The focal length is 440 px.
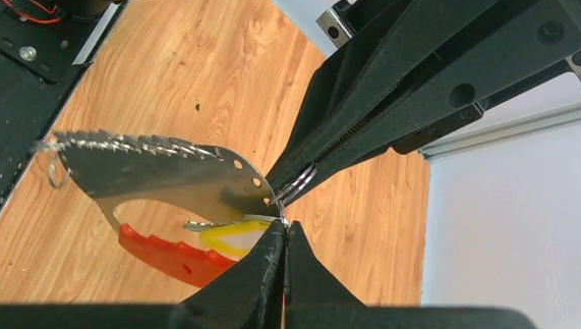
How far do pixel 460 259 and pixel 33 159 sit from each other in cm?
76.0

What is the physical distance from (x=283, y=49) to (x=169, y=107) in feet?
0.829

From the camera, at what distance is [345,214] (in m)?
0.729

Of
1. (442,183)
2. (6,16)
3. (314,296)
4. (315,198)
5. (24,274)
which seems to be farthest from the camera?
(442,183)

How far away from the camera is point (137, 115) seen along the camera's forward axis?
19.44 inches

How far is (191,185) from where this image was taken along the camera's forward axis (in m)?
0.173

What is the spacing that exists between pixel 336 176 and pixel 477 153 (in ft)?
1.351

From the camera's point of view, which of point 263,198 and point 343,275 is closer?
point 263,198

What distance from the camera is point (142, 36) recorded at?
0.521 meters

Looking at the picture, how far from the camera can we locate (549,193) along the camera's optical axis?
0.809 m

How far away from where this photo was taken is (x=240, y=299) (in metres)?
0.080

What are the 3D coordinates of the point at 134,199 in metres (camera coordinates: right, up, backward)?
(-0.067, -0.015, -0.191)

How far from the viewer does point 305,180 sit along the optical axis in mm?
162

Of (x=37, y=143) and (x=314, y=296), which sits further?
(x=37, y=143)

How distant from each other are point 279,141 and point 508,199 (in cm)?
50.8

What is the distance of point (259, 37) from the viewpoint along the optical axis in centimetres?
67.2

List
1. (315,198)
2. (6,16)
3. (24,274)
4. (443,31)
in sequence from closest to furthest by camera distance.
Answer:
(443,31) → (24,274) → (6,16) → (315,198)

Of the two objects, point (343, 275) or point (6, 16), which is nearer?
point (6, 16)

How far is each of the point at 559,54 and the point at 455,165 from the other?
0.894m

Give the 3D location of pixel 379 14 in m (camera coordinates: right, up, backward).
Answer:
(0.036, 0.061, -0.177)

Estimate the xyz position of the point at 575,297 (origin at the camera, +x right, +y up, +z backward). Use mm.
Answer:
(466, -218, -692)

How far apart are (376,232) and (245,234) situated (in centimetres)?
65.1

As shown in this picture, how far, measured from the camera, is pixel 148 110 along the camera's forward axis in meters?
0.503
